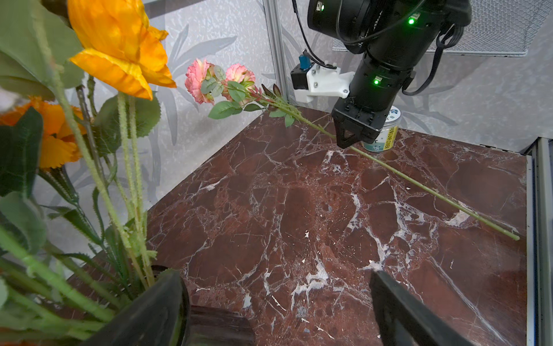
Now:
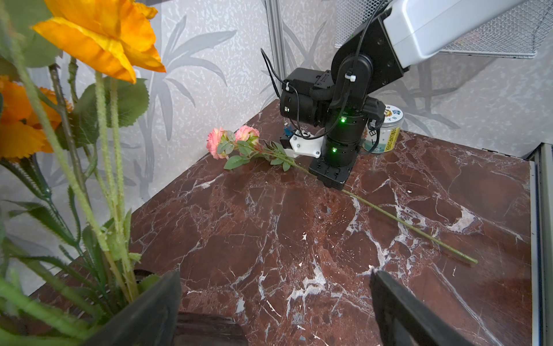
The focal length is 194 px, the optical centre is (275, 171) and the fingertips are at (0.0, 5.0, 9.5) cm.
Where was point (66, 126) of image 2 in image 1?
[90, 138]
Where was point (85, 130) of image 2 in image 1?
[105, 141]
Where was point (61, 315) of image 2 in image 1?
[94, 302]
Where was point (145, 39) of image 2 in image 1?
[158, 59]
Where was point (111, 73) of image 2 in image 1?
[132, 93]
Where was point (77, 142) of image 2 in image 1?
[99, 152]
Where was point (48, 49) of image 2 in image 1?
[77, 73]
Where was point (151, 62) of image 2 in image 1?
[164, 79]
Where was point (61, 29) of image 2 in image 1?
[93, 59]
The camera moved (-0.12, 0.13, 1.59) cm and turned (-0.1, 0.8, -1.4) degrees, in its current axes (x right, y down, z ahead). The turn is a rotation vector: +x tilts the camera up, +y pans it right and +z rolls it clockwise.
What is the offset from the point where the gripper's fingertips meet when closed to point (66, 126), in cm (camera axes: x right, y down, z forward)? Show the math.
Same point in image 1: (90, 138)
Lens distortion: small
Corrected for the turn = (90, 138) rotated by (0.1, -0.8, 1.4) degrees = (86, 133)
Parallax in x = 86 − 66 = 20 px
Pixels from centre = 86 − 275 = -189 px
Depth = (focal length × move right − pixels from centre × move ahead) ÷ parallax = (194 × (-0.12) − (-189) × 1.59) ÷ 20 = (-23.28 − (-300.51)) ÷ 20 = 277.23 ÷ 20 = 13.9 cm
Right of the camera ≈ -15.1 cm
Down from the camera ≈ -3.1 cm
From the fingertips = (right, down, depth) − fingertips = (-15.1, -3.1, 13.9) − (0.0, 5.0, 9.5) = (-15.1, -8.1, 4.4) cm
Would the fingertips close on that exact spot? no
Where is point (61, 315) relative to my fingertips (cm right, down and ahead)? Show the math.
Same point in image 1: (94, 302)
Lens distortion: small
Corrected for the turn = (94, 302) rotated by (0.1, -0.8, 1.4) degrees = (86, 299)
Parallax in x = 86 − 61 = 25 px
Pixels from centre = 86 − 275 = -189 px
Depth = (focal length × move right − pixels from centre × move ahead) ÷ parallax = (194 × (-0.12) − (-189) × 1.59) ÷ 25 = (-23.28 − (-300.51)) ÷ 25 = 277.23 ÷ 25 = 11.1 cm
Right of the camera ≈ -12.3 cm
Down from the camera ≈ 7.7 cm
From the fingertips = (right, down, depth) − fingertips = (-12.3, 7.7, 11.1) − (0.0, 5.0, 9.5) = (-12.3, 2.7, 1.6) cm
Would the fingertips close on that exact spot? no
